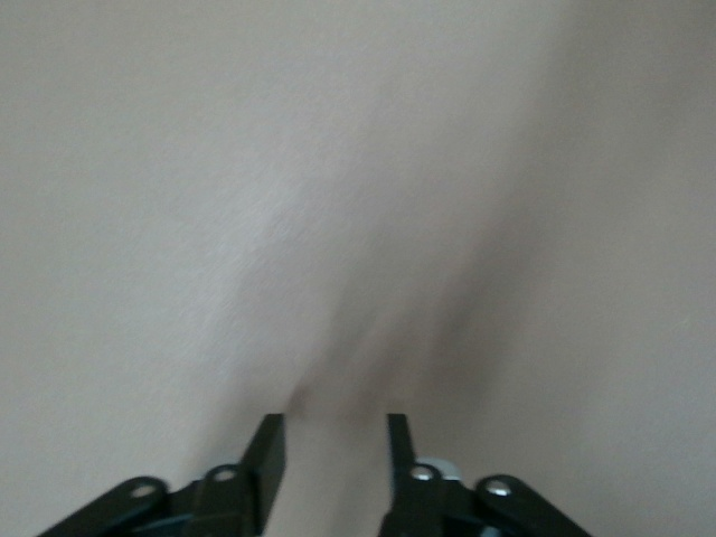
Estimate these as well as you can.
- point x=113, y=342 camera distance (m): 0.161
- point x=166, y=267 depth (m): 0.163
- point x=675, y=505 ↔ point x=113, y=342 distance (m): 0.235
